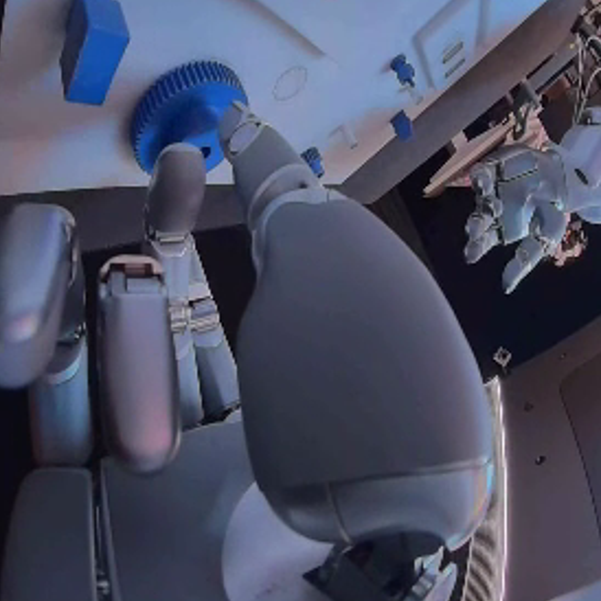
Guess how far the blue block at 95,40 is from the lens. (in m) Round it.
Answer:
0.05
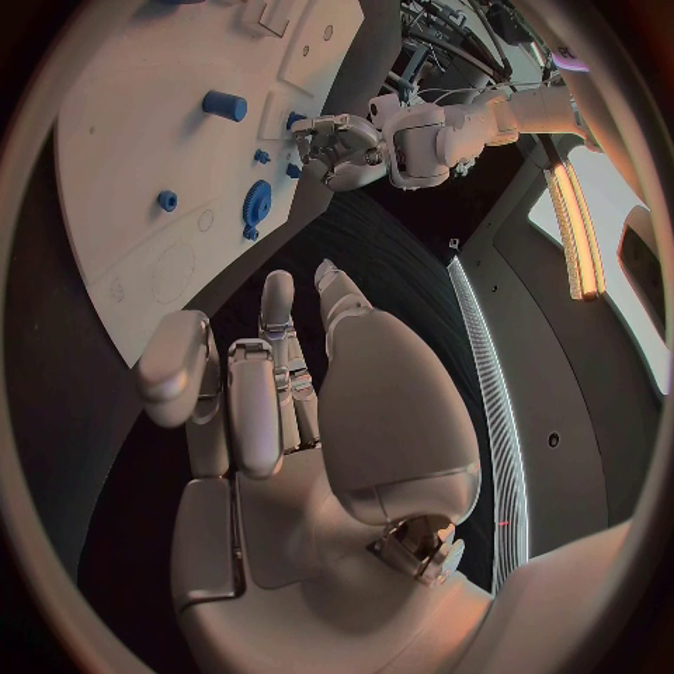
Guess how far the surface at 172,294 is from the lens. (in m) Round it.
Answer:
0.18
